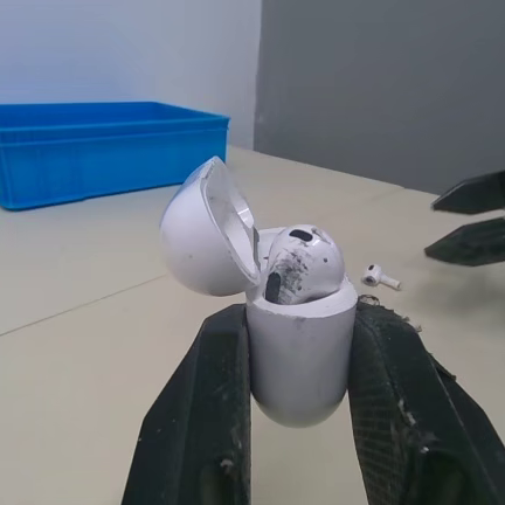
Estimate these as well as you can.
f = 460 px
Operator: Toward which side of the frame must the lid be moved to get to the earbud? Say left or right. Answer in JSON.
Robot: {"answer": "right"}
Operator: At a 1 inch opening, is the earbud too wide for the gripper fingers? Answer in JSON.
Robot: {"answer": false}
